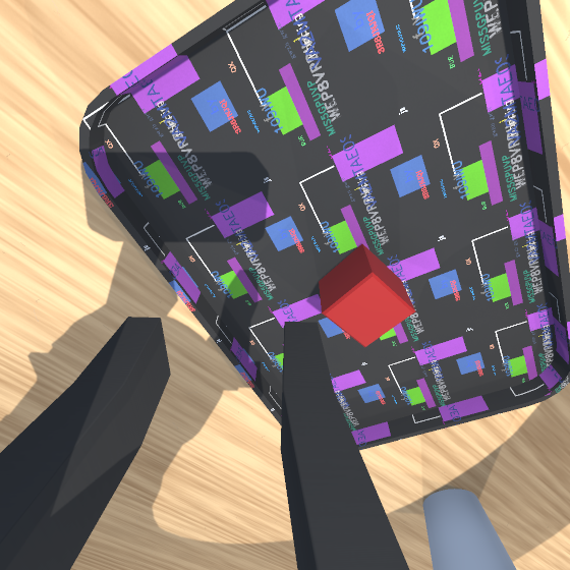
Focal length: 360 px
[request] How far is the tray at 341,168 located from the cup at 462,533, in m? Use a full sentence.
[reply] The Euclidean distance from the tray at 341,168 to the cup at 462,533 measures 0.324 m.
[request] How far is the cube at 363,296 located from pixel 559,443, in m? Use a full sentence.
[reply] The Euclidean distance from the cube at 363,296 to pixel 559,443 measures 0.257 m.
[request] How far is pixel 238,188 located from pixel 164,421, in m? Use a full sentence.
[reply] The Euclidean distance from pixel 238,188 to pixel 164,421 measures 0.215 m.
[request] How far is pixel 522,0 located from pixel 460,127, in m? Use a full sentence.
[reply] The Euclidean distance from pixel 522,0 to pixel 460,127 measures 0.049 m.
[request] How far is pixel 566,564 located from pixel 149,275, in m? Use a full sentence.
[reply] The Euclidean distance from pixel 566,564 to pixel 149,275 measures 0.566 m.
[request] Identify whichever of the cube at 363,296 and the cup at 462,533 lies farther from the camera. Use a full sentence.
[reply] Looking at the cube at 363,296 and the cup at 462,533, the one further back is the cup.
